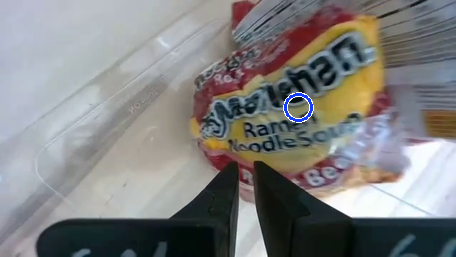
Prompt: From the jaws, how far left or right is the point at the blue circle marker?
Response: 2 cm to the right

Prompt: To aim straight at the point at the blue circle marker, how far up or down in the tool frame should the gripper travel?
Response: 3 cm up

